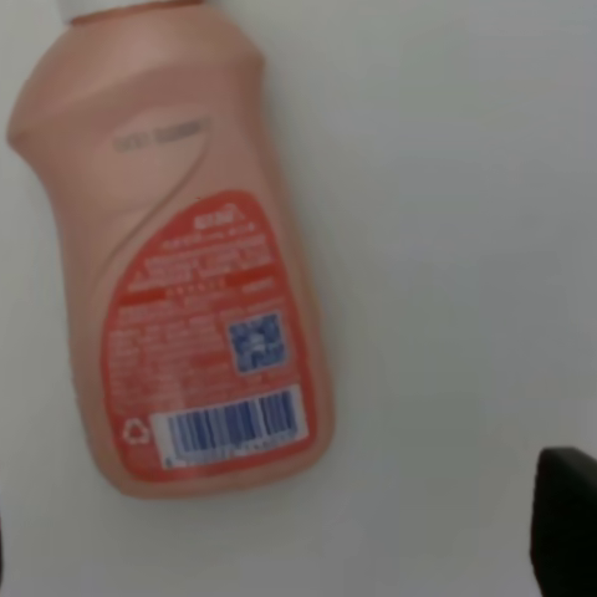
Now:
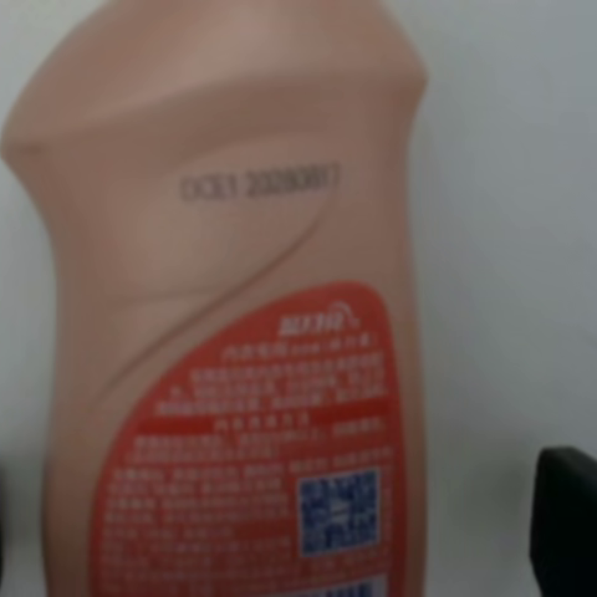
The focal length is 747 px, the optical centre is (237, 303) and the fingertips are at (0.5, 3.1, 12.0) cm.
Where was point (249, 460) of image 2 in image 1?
[192, 314]
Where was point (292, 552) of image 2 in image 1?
[232, 373]
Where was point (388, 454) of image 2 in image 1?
[282, 301]
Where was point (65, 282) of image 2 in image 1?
[60, 216]
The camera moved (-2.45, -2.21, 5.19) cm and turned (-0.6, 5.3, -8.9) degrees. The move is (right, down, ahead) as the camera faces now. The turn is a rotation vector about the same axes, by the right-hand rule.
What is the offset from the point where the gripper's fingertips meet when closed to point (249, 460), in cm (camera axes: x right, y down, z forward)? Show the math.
Same point in image 1: (192, 314)
Lens distortion: small
With the camera's turn undone = (192, 314) rotated by (0.6, -5.3, 8.9) degrees = (122, 294)
Disparity in y = 294 - 460 = -166 px
Pixels from centre = 294 - 303 = -9 px
Depth = (focal length * move down - pixels from centre * move ahead) / disparity = (747 * (-2.21) - (-9) * 5.19) / (-166) = (-1650.87 - (-46.71)) / (-166) = -1604.16 / (-166) = 9.7 cm
Right of the camera = (x - centre x) * depth / focal length = (249 - 237) * 9.7 / 747 = 0.2 cm
Down from the camera = (y - centre y) * depth / focal length = (460 - 303) * 9.7 / 747 = 2.0 cm
Offset = (right, down, depth) - fingertips = (0.2, 2.0, 9.7) - (0.5, 3.1, 12.0) = (-0.3, -1.1, -2.3) cm
If I closed now, would that point be between the fingertips? no
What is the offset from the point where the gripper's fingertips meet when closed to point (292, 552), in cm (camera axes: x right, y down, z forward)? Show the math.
Same point in image 1: (232, 373)
Lens distortion: small
With the camera's turn undone = (232, 373) rotated by (0.6, -5.3, 8.9) degrees = (153, 359)
Disparity in y = 359 - 552 = -193 px
Pixels from centre = 359 - 303 = 56 px
Depth = (focal length * move down - pixels from centre * move ahead) / disparity = (747 * (-2.21) - 56 * 5.19) / (-193) = (-1650.87 - 290.64) / (-193) = -1941.51 / (-193) = 10.1 cm
Right of the camera = (x - centre x) * depth / focal length = (292 - 237) * 10.1 / 747 = 0.7 cm
Down from the camera = (y - centre y) * depth / focal length = (552 - 303) * 10.1 / 747 = 3.4 cm
Offset = (right, down, depth) - fingertips = (0.7, 3.4, 10.1) - (0.5, 3.1, 12.0) = (0.2, 0.3, -1.9) cm
If I closed now, would that point be between the fingertips? yes
